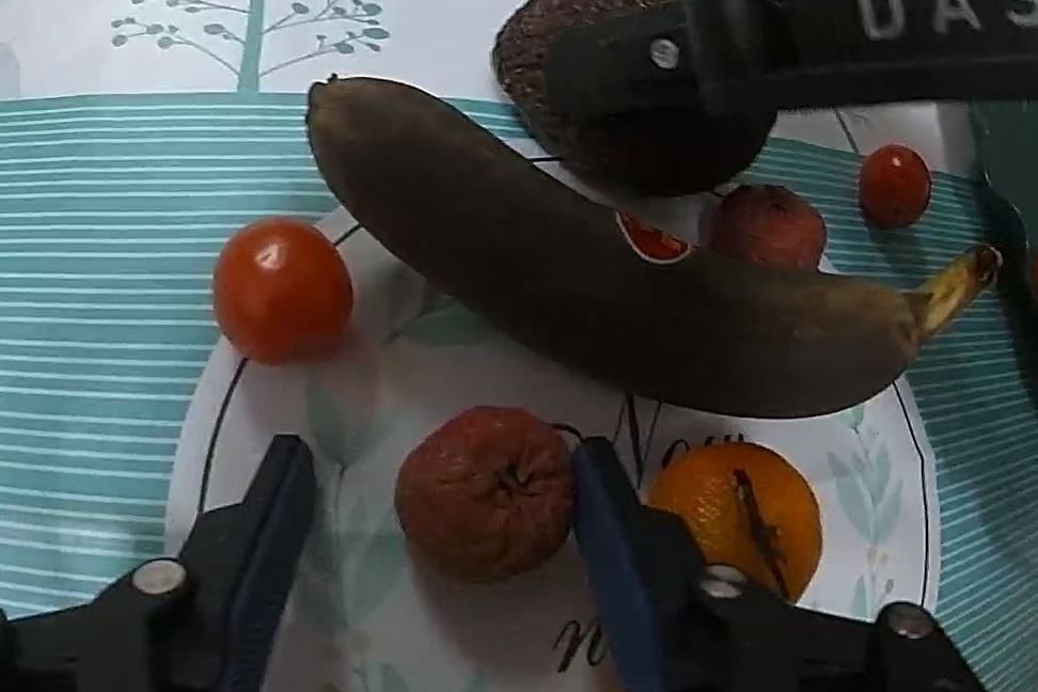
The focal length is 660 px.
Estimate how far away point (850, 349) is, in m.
0.116
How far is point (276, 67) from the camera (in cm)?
16.8
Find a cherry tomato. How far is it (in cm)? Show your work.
Location: (278, 285)
Endpoints: (282, 218), (282, 362)
Size in pixels = 362 - 218 = 144 px
Real size ~ 2.7 cm
Distance = focal length * real size / size in pixels = 660 * 2.7 / 144 = 12.4 cm
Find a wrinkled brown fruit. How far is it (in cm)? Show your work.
Location: (486, 488)
Endpoints: (403, 528), (569, 462)
Size in pixels = sqrt((569 - 403)**2 + (528 - 462)**2) = 179 px
Real size ~ 3.1 cm
Distance = focal length * real size / size in pixels = 660 * 3.1 / 179 = 11.4 cm
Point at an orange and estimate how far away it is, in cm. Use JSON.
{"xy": [711, 483], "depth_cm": 10.9}
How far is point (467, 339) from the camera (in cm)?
14.3
